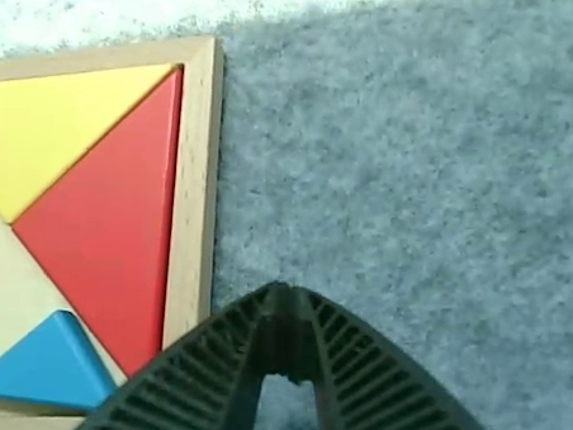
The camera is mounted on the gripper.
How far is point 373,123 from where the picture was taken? 166 mm.
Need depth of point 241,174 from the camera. 172 mm.
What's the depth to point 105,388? 155 mm.
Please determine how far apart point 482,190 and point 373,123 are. 37 mm.
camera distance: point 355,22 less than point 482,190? Nope.
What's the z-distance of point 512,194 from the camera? 150 mm.
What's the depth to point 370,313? 151 mm.
